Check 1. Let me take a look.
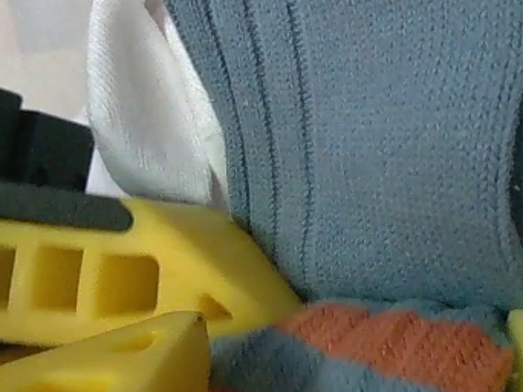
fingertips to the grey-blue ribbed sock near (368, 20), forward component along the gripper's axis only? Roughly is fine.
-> 3 cm
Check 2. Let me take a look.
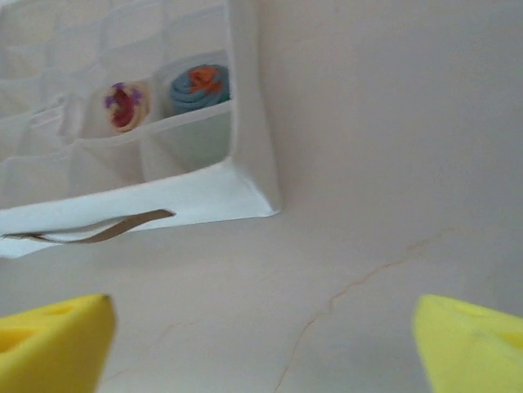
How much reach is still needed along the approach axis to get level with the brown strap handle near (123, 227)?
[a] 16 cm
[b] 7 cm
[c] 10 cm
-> a
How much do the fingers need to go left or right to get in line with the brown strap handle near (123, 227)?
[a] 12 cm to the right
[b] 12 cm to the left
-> b
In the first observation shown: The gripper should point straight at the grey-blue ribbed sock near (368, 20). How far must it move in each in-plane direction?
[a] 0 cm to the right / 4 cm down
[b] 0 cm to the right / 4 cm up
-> b
